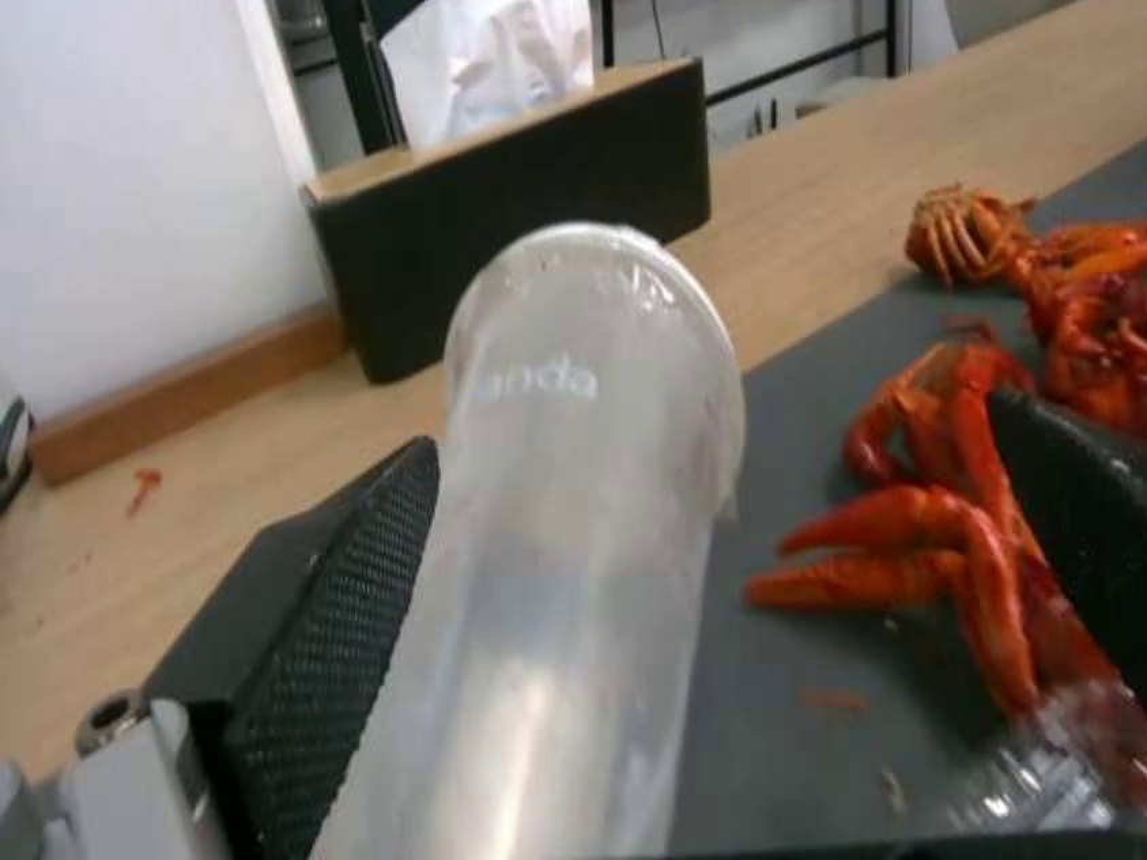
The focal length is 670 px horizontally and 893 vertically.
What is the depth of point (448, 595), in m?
0.12
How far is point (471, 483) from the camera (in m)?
0.14
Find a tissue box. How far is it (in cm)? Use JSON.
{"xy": [410, 225], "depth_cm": 33.1}
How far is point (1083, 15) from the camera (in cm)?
65.2
